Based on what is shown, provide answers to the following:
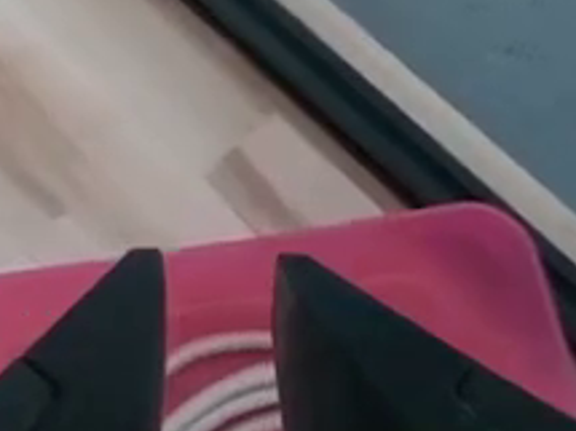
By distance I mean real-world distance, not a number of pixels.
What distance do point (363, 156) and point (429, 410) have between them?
0.286 meters

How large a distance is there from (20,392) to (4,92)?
29.3 cm

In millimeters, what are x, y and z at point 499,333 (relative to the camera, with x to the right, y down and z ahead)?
(64, 36, 289)

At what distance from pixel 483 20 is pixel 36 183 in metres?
1.185

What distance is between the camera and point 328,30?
354mm

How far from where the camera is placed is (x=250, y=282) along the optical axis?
0.287 meters

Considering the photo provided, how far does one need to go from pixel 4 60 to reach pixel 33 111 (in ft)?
0.086

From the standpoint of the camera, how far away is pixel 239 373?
300 millimetres

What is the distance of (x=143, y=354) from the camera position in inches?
3.07

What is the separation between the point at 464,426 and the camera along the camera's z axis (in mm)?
68

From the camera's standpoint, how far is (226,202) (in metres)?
0.340

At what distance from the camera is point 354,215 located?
1.138 ft

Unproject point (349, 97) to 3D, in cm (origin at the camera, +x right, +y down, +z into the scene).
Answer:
(2.3, -4.7, 34.9)

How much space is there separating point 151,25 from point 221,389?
0.154 m

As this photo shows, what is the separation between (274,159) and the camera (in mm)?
348

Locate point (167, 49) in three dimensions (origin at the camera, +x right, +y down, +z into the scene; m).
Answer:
(-0.051, -0.069, 0.354)

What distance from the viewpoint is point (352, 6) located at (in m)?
1.373
